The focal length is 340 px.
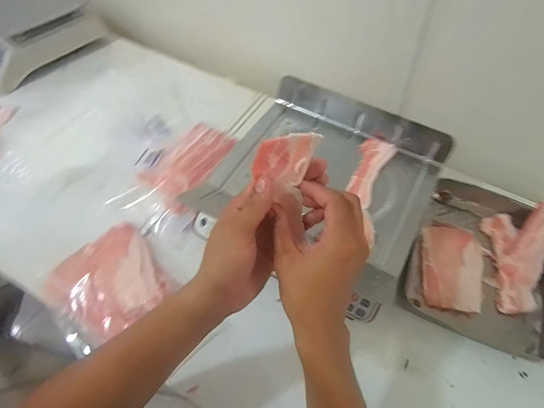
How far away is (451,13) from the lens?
612 mm

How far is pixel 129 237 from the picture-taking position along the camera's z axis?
62.1 cm

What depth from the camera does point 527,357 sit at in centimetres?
52.5

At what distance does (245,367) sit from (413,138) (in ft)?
1.600

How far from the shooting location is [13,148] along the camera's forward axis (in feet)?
2.507

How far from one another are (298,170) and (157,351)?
0.227m

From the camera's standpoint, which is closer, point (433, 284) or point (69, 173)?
point (433, 284)

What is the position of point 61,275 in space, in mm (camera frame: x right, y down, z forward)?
(-369, 128, 605)

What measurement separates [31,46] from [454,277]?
1.114 m

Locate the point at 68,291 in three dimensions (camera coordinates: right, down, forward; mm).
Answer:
(-345, 150, 583)

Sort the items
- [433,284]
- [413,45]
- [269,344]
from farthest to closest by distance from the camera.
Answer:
1. [413,45]
2. [433,284]
3. [269,344]

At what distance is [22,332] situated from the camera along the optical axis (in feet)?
5.064

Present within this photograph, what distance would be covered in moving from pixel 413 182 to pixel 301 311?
387 mm

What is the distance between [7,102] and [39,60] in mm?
136

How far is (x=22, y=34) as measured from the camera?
34.64 inches

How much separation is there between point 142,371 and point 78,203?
474 millimetres

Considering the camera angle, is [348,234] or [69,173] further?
[69,173]

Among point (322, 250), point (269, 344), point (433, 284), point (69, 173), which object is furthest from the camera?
point (69, 173)

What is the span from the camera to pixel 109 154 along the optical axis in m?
0.762

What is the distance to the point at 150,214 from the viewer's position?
2.162 ft

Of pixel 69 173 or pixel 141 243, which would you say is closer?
pixel 141 243

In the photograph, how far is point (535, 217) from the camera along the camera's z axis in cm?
63.7

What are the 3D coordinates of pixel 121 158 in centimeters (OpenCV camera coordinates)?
(-32.3, -9.8, 74.6)
